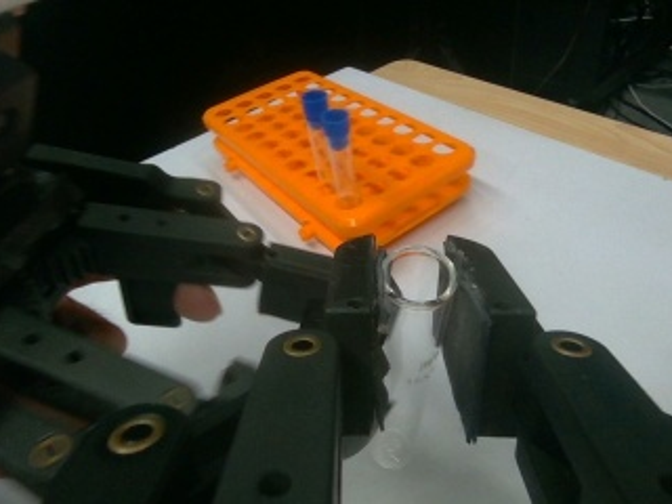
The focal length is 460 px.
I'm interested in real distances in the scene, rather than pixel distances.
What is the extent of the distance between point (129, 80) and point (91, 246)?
3.185 feet

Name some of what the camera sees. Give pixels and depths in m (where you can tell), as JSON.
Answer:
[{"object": "orange rack", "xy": [341, 171], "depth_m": 0.281}, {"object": "clear glass tube", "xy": [414, 347]}]

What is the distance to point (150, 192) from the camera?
0.420ft

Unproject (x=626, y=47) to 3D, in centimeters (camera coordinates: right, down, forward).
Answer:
(101.4, -71.5, 151.8)

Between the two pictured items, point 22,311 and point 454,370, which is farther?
point 22,311

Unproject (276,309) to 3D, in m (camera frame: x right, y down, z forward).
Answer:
(-0.017, 0.017, 0.135)

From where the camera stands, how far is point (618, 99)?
62.64 inches

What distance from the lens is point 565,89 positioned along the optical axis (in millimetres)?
1430

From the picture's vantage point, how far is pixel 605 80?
1491 mm

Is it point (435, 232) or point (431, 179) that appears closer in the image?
point (431, 179)

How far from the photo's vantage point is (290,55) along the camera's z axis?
127.2 centimetres

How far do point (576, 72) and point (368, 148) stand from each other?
1.37 m

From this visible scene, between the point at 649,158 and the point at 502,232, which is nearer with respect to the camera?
the point at 502,232

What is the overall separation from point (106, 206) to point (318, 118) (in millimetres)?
173

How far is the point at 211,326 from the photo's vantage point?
309mm

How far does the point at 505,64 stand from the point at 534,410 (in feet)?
5.26

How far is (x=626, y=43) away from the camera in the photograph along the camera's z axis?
150.1 cm

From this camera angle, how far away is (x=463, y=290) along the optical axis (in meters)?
0.08
